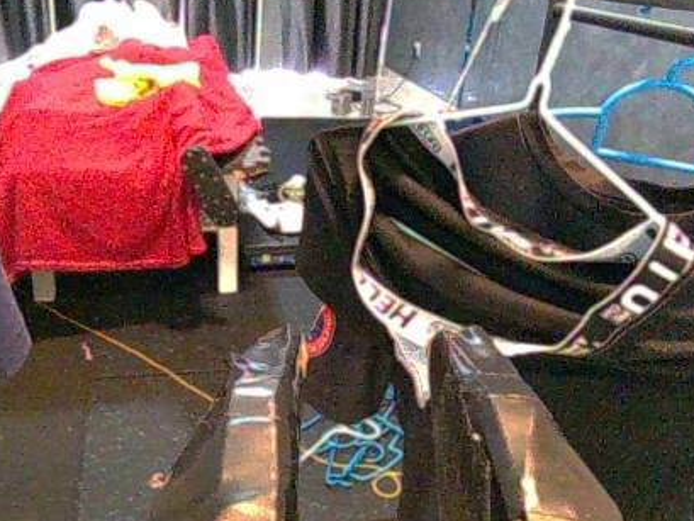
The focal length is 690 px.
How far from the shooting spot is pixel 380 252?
0.503 metres

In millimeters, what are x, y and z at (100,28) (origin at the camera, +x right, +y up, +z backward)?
(-618, 583, -1676)

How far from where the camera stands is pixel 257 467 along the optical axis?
0.071 metres

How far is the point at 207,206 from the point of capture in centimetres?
130.0

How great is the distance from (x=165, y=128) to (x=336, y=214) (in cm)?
95.4

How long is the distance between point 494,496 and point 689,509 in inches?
17.51

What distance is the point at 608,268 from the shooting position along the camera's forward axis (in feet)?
1.370

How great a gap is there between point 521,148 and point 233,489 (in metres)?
0.440

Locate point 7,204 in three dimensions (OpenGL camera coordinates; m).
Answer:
(-0.646, 0.107, -1.256)

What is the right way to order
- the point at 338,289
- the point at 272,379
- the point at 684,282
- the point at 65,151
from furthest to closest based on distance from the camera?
the point at 65,151, the point at 338,289, the point at 684,282, the point at 272,379

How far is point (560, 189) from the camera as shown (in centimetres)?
46.0

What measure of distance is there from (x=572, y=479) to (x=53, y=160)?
1370 mm

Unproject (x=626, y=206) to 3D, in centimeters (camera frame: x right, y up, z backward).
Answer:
(16.7, 3.2, -42.3)

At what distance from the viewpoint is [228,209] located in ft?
4.309

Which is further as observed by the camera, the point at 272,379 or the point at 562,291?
the point at 562,291

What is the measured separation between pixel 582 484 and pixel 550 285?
1.245ft

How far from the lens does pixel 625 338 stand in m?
0.402

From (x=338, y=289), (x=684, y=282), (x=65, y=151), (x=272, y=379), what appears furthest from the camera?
(x=65, y=151)

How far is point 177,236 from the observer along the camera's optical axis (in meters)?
1.354

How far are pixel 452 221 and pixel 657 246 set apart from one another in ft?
0.432

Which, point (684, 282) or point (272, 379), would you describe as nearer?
point (272, 379)

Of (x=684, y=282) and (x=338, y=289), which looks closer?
(x=684, y=282)

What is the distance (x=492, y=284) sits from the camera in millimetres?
455
